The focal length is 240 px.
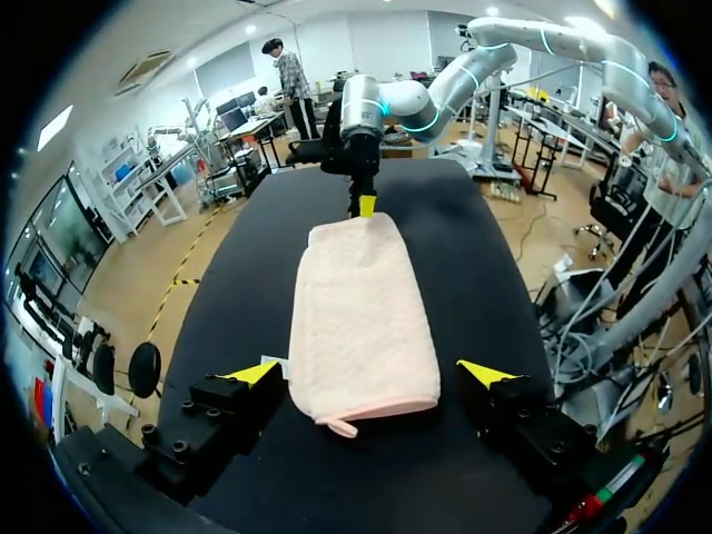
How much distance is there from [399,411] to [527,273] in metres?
1.330

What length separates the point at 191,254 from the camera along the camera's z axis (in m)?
1.661

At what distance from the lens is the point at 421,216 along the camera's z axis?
0.494 m

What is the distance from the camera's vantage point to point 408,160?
67.8 cm

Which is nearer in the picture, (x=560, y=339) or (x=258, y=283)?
(x=258, y=283)

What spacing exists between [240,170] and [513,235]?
8.076 feet

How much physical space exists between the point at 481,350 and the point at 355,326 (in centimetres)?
18.8

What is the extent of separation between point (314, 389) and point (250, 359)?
0.130 metres

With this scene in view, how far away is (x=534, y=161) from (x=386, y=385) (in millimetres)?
2996

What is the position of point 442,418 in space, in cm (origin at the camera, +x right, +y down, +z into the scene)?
(9.9, 18.4, 25.1)

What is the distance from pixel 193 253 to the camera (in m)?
1.666

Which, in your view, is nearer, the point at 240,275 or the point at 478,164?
the point at 240,275

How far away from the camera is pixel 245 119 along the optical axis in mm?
1696

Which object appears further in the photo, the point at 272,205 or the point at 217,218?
the point at 217,218

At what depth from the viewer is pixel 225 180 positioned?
197.6 centimetres

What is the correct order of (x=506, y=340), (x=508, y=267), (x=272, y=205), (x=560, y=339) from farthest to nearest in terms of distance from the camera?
(x=560, y=339) > (x=272, y=205) > (x=508, y=267) > (x=506, y=340)

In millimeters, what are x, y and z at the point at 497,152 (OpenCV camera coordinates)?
(1383, -1281, 1936)

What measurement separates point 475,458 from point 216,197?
2739 mm

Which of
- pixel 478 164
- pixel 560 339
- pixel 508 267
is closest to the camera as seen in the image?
pixel 508 267

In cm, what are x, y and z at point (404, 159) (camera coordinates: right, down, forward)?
(12.5, -37.2, 68.5)

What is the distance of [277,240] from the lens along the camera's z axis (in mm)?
495

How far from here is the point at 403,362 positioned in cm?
27.3

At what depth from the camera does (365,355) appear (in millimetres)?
289
